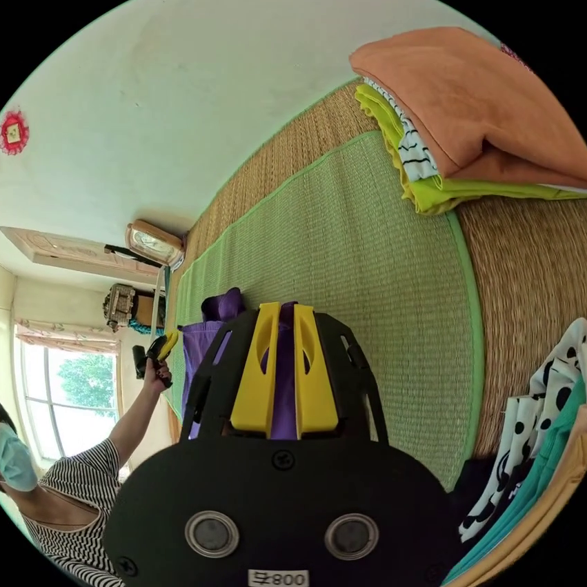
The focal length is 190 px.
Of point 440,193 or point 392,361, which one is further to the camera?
point 392,361

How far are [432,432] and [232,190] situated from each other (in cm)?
82.3

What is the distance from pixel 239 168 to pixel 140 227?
681 millimetres

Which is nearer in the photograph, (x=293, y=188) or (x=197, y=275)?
(x=293, y=188)

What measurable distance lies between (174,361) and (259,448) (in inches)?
45.75

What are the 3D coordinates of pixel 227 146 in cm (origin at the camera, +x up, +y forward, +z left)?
(51.4, 54.2, 22.1)

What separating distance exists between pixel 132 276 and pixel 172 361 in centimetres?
171.7

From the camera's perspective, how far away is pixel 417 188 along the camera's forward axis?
16.7 centimetres

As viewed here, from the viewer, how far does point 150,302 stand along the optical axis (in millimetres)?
2333

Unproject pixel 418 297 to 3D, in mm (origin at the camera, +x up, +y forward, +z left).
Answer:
(-2, 196, -143)

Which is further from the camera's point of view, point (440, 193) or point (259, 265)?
point (259, 265)

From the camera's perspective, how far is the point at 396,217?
8.93 inches

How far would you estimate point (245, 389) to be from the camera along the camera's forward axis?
6.6cm

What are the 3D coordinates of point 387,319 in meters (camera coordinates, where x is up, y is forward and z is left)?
(-0.030, 0.218, -0.114)

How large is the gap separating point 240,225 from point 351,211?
0.37 metres

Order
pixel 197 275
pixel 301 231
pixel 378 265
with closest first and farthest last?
1. pixel 378 265
2. pixel 301 231
3. pixel 197 275

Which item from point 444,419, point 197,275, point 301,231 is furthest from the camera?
point 197,275

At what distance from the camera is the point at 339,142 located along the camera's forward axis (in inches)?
12.67

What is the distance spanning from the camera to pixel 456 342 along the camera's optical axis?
0.16m

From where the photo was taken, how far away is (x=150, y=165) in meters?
0.54

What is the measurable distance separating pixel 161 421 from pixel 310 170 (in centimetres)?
415.9

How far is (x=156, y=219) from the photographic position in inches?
34.83

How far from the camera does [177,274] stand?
1.13 meters
